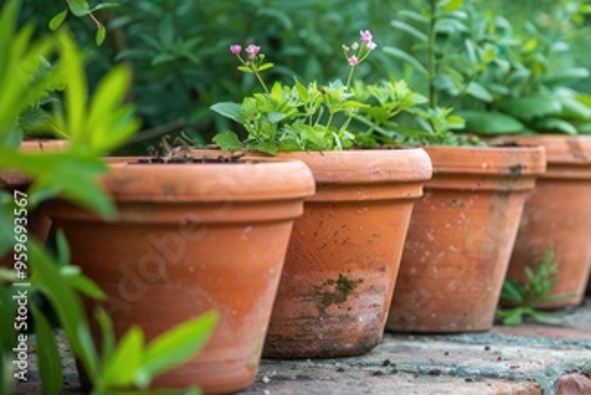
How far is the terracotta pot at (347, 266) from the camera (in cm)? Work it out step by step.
Opposite edges: (347, 150), (347, 356)
Real size ≈ 34.1 cm
Size in the image = 356 - 150 = 206 px
Focal length ≈ 1430 px
Distance from the camera = focal length * real size / size in the image = 1430 * 34.1 / 206 = 236.7 cm
